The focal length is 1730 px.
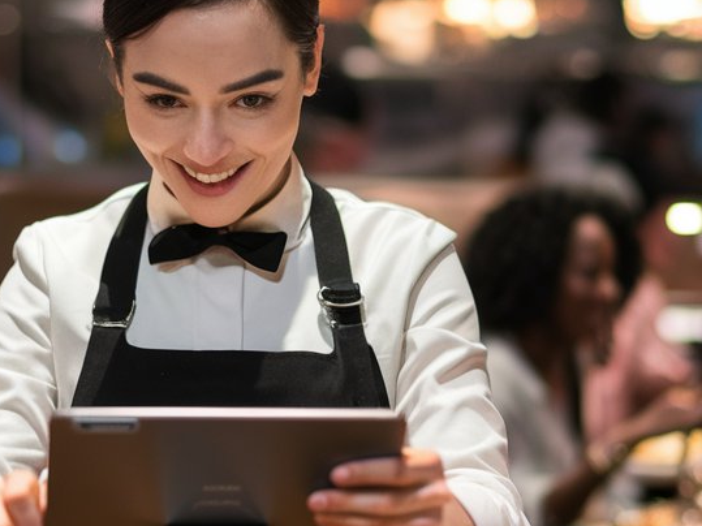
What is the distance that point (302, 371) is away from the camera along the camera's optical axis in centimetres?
176

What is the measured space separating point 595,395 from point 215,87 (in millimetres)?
3518

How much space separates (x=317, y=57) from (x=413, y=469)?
0.59m

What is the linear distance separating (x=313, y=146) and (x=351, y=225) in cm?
596

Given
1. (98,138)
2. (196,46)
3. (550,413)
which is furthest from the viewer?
(98,138)

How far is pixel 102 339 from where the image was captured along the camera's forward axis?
175cm

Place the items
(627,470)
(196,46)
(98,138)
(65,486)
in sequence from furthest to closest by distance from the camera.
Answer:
1. (98,138)
2. (627,470)
3. (196,46)
4. (65,486)

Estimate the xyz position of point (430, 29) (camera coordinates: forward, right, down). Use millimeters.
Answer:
(10631, 477, -1419)

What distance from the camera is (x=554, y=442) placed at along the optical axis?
3.47 metres

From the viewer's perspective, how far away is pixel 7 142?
1027 cm

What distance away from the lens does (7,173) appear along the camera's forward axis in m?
7.17

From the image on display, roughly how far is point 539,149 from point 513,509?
766cm

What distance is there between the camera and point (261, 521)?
4.78ft

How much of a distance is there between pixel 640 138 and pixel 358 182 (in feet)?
8.55

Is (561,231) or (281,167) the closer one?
(281,167)

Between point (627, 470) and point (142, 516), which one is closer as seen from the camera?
point (142, 516)

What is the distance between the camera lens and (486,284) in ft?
11.8

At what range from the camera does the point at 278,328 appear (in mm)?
1802

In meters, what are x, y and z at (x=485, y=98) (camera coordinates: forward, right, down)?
(10.78, 0.82, -1.01)

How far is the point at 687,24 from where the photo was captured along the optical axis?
33.6ft

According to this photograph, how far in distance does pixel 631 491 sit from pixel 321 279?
2856 millimetres

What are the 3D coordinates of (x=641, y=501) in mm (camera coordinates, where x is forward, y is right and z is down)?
(4545, 750, 621)

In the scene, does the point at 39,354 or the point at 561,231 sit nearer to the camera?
the point at 39,354
